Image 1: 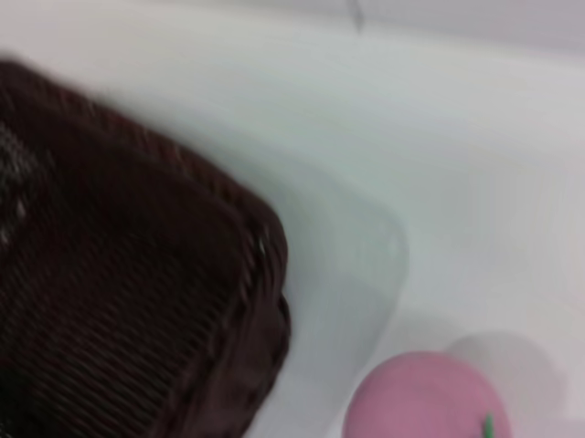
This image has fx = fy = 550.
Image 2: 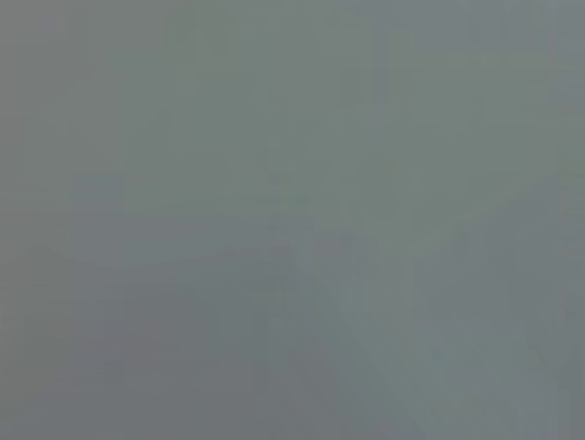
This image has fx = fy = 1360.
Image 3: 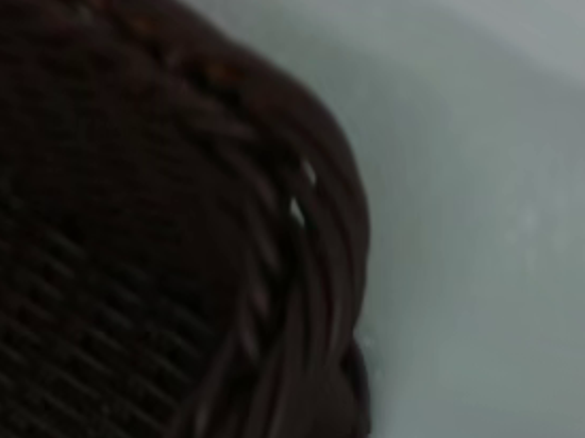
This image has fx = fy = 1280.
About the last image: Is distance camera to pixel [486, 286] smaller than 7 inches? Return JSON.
{"answer": false}

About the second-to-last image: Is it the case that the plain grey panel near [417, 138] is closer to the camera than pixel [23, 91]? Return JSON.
{"answer": true}

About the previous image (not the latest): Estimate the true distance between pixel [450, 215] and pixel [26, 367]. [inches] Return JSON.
{"answer_in": 5.6}

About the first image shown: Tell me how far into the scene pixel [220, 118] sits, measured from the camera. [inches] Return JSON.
{"answer_in": 19.6}

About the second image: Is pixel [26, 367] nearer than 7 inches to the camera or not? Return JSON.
{"answer": false}

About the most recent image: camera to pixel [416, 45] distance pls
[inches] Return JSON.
{"answer_in": 14.1}

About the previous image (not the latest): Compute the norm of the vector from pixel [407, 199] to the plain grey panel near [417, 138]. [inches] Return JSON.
{"answer_in": 0.7}

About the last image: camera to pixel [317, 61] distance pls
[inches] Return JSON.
{"answer_in": 14.5}

